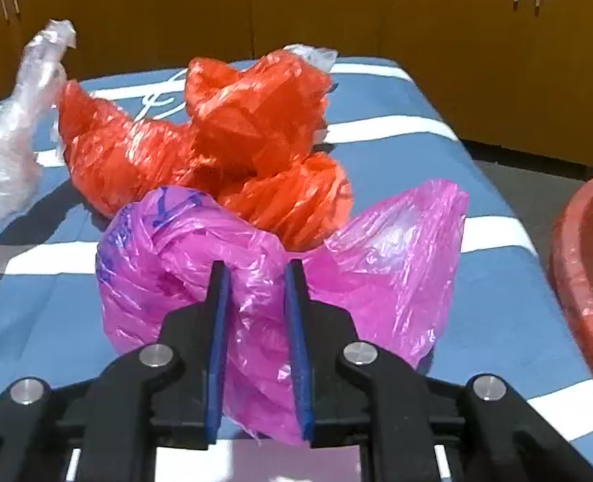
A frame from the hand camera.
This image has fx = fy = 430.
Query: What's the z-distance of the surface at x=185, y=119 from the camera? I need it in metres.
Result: 0.389 m from the camera.
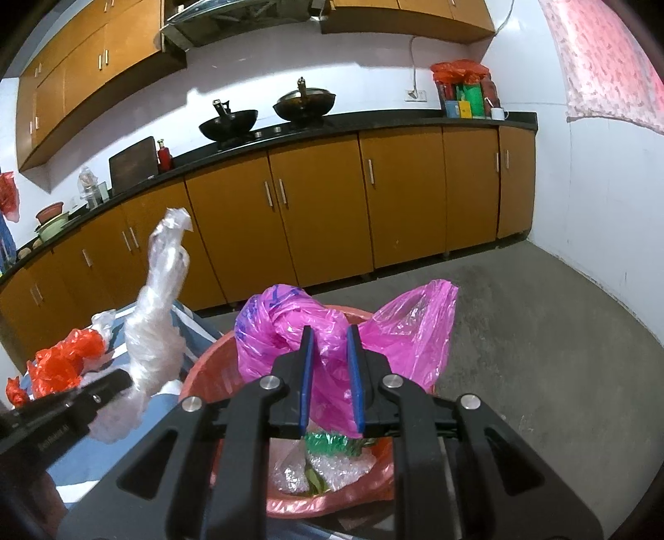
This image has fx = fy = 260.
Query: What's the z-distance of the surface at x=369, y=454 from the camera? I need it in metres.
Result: 0.288 m from the camera.
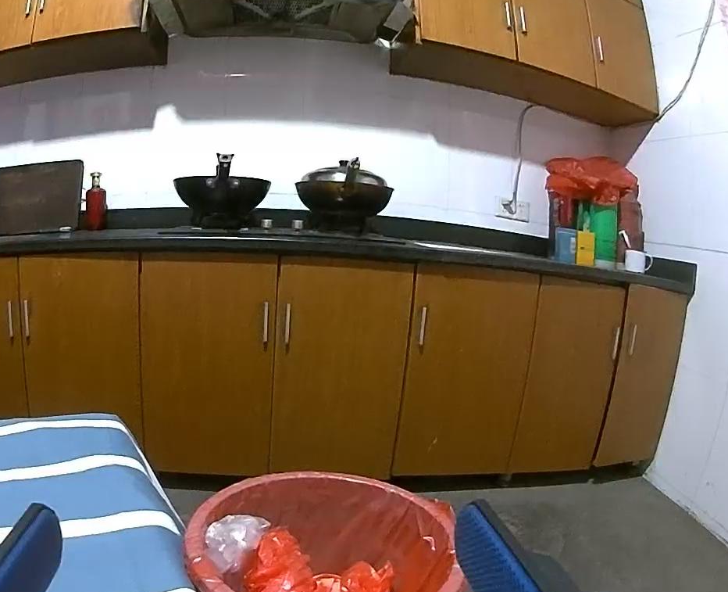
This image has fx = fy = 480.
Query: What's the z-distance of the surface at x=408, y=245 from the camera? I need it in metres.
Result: 1.388 m from the camera.
